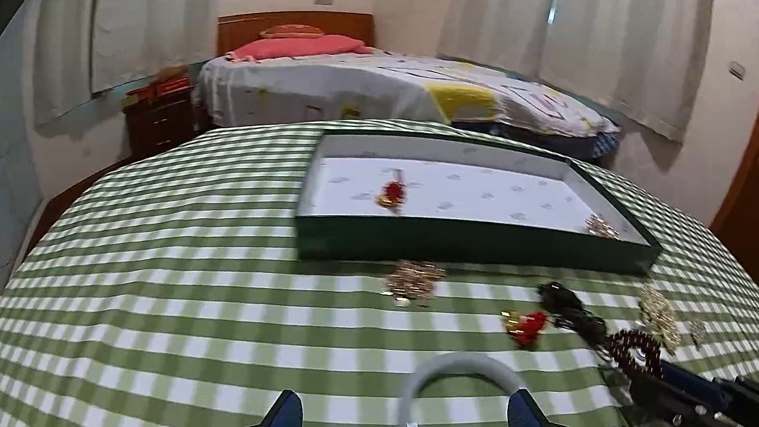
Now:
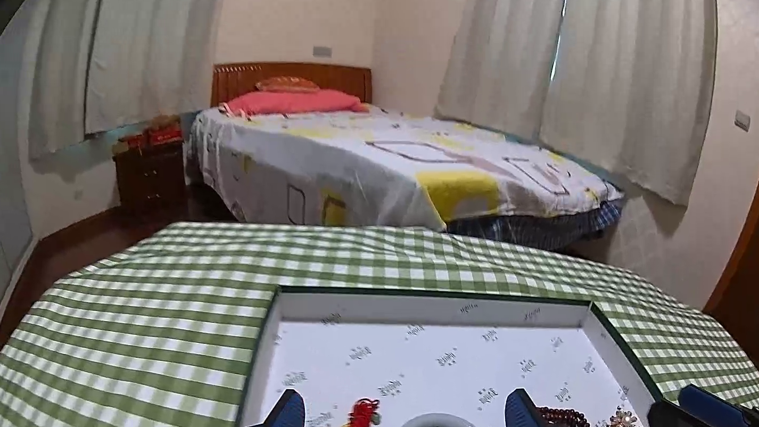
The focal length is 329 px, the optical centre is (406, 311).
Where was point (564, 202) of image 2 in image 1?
[559, 124]
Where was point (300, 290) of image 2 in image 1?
[343, 132]
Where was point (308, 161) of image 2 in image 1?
[326, 82]
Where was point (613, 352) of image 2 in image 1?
[589, 191]
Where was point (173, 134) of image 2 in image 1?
[181, 84]
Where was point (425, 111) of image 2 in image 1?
[427, 52]
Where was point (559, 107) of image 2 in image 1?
[557, 48]
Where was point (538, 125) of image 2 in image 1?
[537, 66]
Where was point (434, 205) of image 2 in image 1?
[439, 106]
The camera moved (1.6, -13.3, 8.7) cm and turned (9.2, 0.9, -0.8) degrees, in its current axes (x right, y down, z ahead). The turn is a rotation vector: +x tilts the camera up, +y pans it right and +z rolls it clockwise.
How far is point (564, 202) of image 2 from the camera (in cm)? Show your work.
In image 1: (559, 124)
Lens distortion: too large to triangulate
Estimated depth: about 93.8 cm
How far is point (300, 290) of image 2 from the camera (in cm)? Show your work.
In image 1: (343, 132)
Lens distortion: too large to triangulate
Estimated depth: about 27.5 cm
